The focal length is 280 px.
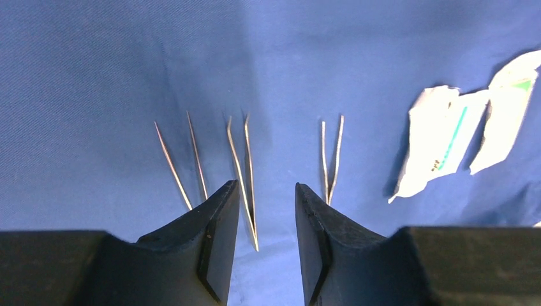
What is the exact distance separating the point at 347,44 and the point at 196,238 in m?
0.143

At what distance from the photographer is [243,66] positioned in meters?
0.146

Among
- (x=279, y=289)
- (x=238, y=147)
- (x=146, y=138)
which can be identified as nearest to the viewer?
(x=146, y=138)

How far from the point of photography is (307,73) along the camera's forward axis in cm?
16.4

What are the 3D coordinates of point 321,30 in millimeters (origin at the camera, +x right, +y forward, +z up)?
(29, 154, 69)

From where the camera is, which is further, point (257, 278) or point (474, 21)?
point (257, 278)

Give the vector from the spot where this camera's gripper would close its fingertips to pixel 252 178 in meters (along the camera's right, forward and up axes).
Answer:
(-0.009, 0.039, 0.001)

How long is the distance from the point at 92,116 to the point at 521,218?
0.544 m

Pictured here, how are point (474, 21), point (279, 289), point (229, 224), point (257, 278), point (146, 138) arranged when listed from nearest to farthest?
point (229, 224) < point (146, 138) < point (474, 21) < point (257, 278) < point (279, 289)

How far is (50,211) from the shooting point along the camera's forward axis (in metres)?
0.143

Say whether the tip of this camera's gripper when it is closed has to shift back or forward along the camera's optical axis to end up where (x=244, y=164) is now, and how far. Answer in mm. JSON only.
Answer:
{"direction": "forward", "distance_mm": 29}

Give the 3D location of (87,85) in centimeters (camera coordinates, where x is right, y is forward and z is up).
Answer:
(-8.2, 12.2, 3.1)

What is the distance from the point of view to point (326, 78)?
171mm

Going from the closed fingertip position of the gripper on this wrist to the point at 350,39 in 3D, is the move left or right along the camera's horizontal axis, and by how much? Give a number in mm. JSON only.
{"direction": "right", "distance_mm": 50}

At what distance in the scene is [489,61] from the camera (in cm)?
22.7

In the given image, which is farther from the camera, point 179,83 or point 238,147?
point 238,147

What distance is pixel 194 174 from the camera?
0.167 metres

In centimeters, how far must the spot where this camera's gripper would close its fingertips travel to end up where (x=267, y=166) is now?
4.0

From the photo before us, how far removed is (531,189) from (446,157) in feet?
0.902

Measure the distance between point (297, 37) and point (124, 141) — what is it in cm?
10.7

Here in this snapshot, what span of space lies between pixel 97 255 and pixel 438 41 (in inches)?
9.14

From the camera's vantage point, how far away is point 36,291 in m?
0.030

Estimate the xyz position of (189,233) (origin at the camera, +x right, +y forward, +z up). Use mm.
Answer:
(-23, 79, -23)

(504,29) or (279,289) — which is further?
(279,289)

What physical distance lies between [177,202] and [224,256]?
79 mm

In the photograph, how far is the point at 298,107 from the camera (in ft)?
0.569

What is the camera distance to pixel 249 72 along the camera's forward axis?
149mm
